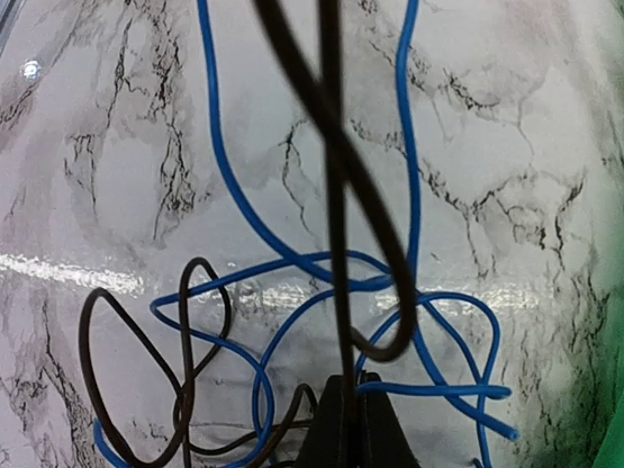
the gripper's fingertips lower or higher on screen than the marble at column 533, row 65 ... lower
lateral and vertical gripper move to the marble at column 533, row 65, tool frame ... right 3 inches; up 3 inches
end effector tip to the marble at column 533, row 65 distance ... 5 inches
